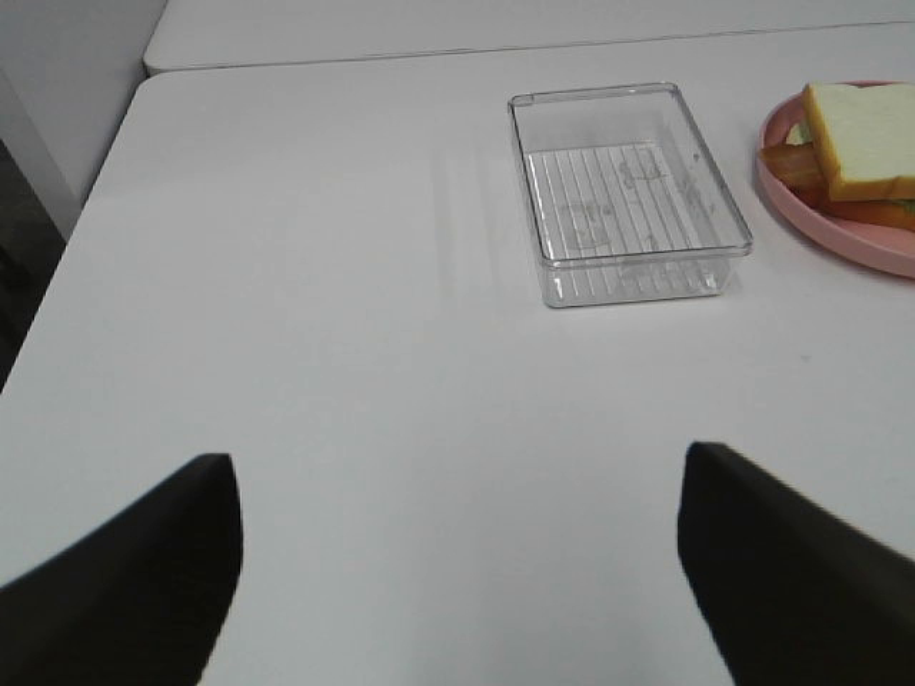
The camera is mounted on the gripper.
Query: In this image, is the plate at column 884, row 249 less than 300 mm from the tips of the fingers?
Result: no
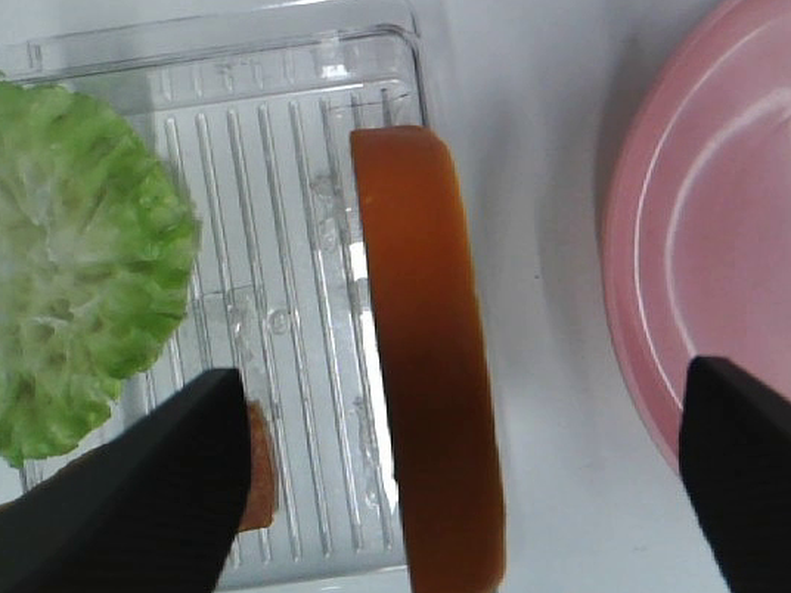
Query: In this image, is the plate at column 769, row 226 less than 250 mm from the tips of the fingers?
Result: yes
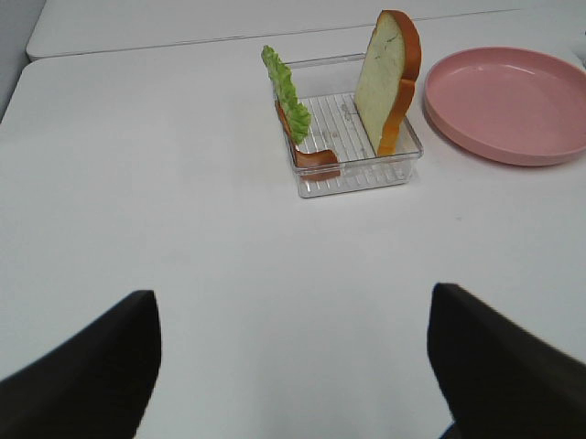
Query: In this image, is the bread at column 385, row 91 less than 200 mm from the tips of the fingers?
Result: no
